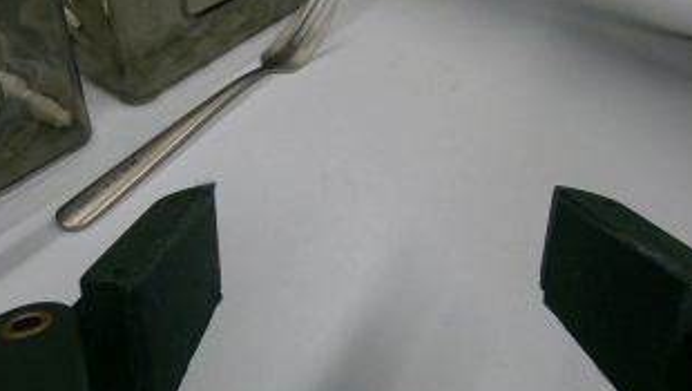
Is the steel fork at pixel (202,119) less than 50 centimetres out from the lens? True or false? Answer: true
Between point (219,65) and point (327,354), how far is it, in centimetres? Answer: 16.6 centimetres
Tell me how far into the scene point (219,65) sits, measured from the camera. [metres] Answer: 0.257 metres
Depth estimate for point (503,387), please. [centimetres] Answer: 16.7 centimetres
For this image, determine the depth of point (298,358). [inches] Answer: 6.3 inches
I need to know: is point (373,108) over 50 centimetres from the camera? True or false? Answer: false
